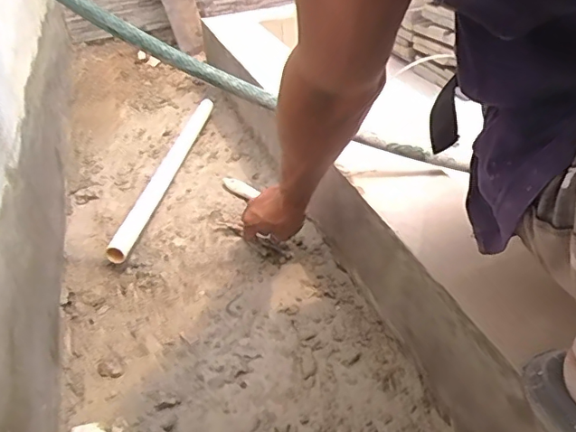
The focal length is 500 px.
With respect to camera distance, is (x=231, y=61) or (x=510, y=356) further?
(x=231, y=61)

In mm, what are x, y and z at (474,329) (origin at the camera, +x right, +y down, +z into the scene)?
(164, 100, 450)

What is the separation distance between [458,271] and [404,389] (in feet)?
0.551

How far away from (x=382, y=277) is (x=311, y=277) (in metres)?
0.150

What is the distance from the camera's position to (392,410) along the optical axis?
0.554 metres

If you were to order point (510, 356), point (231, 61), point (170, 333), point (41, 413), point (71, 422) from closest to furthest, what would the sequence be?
point (510, 356), point (41, 413), point (71, 422), point (170, 333), point (231, 61)

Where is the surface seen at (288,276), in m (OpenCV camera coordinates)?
(0.001, 0.088, 0.739)

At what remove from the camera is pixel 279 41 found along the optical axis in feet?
4.233

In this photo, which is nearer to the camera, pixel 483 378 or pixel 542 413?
pixel 542 413

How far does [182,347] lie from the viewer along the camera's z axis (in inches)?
24.84

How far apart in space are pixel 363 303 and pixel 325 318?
56 mm

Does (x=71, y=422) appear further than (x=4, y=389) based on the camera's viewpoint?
Yes

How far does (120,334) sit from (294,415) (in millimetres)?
263

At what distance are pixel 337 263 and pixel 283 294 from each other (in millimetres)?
98

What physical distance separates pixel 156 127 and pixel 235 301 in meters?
0.592

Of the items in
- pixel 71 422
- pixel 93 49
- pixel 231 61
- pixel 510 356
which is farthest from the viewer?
pixel 93 49

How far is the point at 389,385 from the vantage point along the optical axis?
57.6cm

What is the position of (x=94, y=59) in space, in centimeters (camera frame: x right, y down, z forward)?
(-56.0, -45.3, 143.8)

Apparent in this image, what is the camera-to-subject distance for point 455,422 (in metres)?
0.516

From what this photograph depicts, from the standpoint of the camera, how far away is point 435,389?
543 millimetres

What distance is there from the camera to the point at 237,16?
1.276 metres

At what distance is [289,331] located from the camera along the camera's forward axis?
65.5cm

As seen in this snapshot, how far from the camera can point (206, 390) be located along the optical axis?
1.926 ft
